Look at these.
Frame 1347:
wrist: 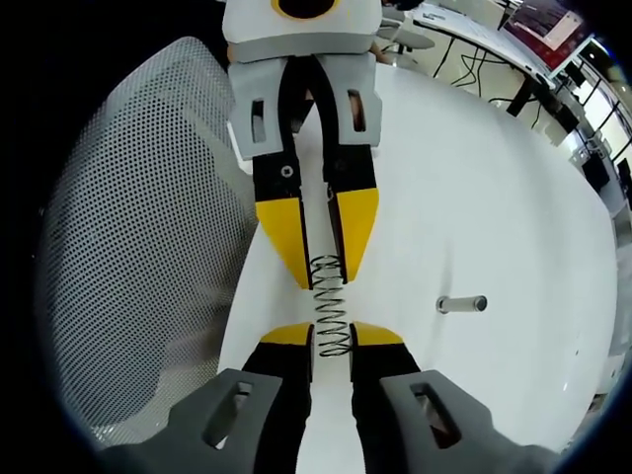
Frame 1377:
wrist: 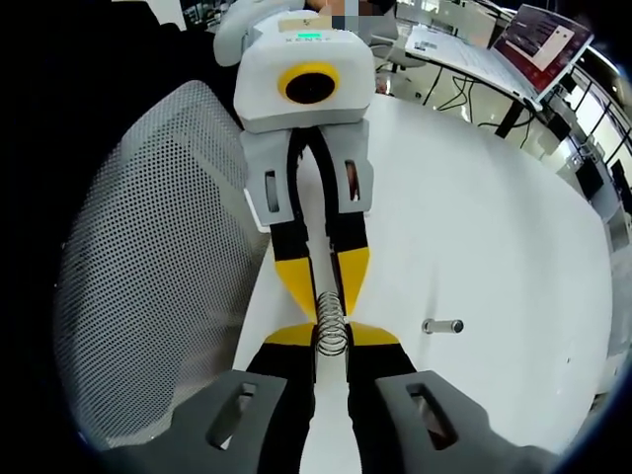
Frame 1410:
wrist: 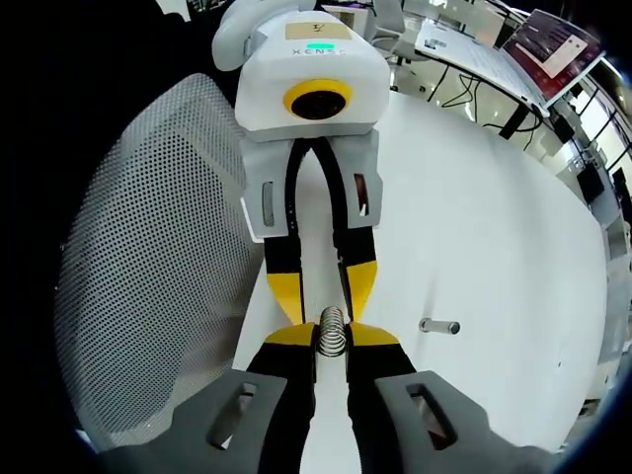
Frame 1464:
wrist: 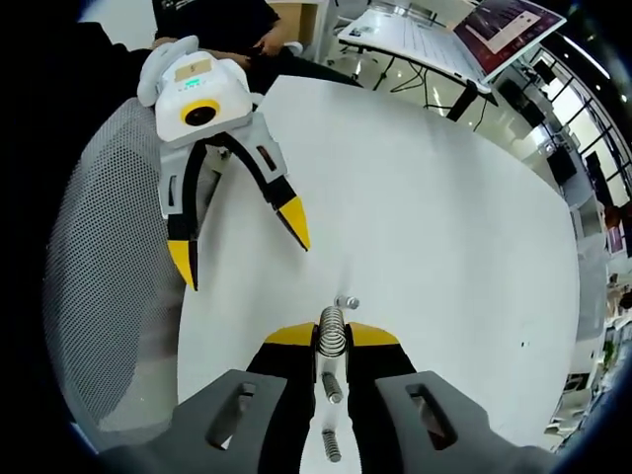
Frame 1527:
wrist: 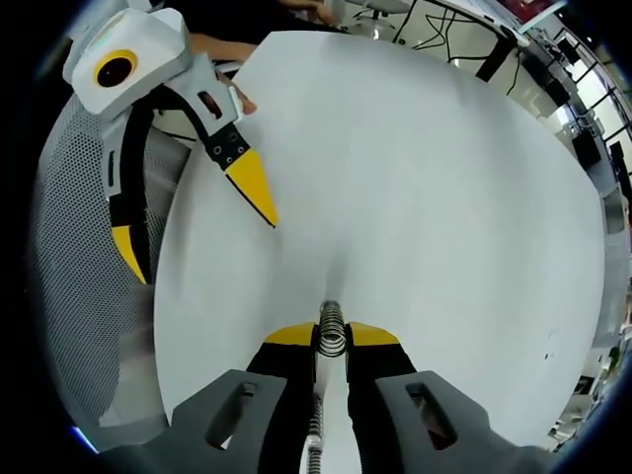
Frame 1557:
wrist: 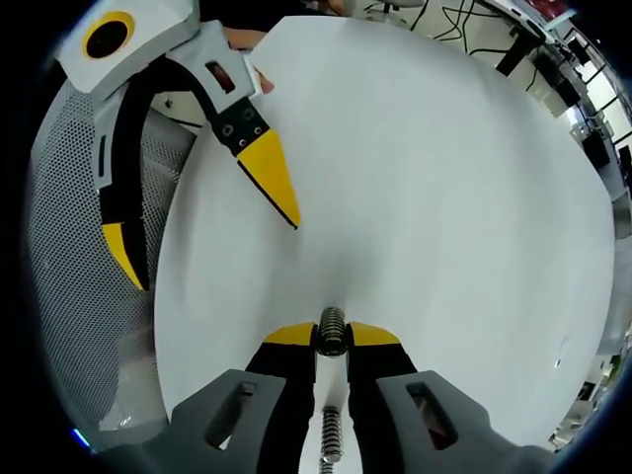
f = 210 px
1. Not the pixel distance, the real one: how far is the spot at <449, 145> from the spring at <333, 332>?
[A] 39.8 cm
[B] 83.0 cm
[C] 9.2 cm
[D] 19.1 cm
[D] 19.1 cm
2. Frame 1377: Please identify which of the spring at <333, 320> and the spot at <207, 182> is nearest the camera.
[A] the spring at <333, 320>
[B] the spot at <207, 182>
[A] the spring at <333, 320>
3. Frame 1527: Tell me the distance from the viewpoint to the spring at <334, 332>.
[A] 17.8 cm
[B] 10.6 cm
[B] 10.6 cm
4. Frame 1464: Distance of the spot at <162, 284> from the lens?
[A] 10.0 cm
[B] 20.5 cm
[B] 20.5 cm
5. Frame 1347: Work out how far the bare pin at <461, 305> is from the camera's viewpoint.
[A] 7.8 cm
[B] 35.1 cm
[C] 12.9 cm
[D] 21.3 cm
[C] 12.9 cm
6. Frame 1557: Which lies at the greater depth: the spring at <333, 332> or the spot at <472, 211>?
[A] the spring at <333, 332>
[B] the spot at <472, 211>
[B] the spot at <472, 211>
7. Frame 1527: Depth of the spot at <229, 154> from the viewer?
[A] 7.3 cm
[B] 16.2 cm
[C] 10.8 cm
[C] 10.8 cm
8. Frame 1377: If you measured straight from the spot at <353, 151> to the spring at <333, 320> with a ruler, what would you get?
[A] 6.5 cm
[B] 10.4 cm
[B] 10.4 cm
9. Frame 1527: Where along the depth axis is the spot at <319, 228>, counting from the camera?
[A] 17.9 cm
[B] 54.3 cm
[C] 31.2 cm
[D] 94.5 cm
[A] 17.9 cm
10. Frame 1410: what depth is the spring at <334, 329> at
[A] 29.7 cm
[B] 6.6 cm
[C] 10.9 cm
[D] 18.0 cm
[C] 10.9 cm
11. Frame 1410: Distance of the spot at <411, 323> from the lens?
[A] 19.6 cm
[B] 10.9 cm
[A] 19.6 cm
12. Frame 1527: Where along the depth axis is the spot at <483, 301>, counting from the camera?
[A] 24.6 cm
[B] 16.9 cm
[B] 16.9 cm
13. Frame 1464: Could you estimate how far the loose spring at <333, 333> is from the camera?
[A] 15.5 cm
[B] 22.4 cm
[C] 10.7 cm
[C] 10.7 cm
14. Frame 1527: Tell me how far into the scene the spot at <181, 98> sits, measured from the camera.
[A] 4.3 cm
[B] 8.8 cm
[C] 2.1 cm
[B] 8.8 cm
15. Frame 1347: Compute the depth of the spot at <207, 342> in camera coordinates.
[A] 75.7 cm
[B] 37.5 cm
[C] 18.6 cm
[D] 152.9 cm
[C] 18.6 cm
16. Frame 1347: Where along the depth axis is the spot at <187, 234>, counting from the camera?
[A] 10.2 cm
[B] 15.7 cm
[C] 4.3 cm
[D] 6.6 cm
[B] 15.7 cm
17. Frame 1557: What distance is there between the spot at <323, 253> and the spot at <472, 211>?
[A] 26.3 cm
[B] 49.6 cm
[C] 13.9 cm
[C] 13.9 cm
